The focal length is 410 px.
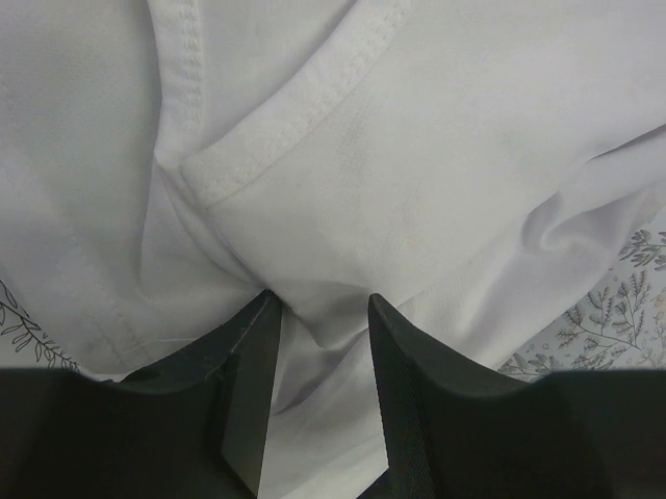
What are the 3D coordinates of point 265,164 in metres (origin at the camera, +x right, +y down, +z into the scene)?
(-0.017, -0.026, 0.121)

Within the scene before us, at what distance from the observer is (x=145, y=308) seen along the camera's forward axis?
0.451 feet

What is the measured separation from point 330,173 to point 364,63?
3.3 cm

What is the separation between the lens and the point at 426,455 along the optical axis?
6.2cm

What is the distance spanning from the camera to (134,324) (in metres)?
0.138

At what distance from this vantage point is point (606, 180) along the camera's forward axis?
0.166 m

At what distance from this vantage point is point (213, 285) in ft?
0.455

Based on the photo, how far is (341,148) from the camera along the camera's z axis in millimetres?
125

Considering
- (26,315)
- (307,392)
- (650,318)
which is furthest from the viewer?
(650,318)

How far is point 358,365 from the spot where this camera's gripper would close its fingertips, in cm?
3.1

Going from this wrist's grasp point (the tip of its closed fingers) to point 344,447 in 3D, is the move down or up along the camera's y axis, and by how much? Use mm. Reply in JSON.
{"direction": "down", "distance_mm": 62}

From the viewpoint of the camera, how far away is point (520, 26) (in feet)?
0.432

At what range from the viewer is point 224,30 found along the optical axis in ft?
0.375

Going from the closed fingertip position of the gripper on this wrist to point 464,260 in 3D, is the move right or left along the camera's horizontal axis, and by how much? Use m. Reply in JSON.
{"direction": "right", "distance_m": 0.054}

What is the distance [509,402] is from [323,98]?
0.101 meters

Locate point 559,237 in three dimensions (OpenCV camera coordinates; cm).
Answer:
(10.0, -0.7, 17.2)

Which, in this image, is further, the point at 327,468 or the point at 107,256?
the point at 327,468

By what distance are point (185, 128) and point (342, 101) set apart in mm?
47

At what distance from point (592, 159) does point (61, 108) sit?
7.57 inches

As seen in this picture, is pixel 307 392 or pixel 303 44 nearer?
pixel 303 44

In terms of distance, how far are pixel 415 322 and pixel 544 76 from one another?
99 millimetres

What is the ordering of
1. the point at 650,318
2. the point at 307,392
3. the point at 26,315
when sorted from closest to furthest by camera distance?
the point at 26,315 < the point at 307,392 < the point at 650,318

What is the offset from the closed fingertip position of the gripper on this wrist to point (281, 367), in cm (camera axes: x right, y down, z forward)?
(-1.5, 2.6, 0.8)

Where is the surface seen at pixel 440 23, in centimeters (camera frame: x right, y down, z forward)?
(3.6, -7.1, 12.4)

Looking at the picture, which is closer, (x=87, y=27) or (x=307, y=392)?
(x=87, y=27)

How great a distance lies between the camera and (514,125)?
0.140 metres

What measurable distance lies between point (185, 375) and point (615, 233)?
0.183 m
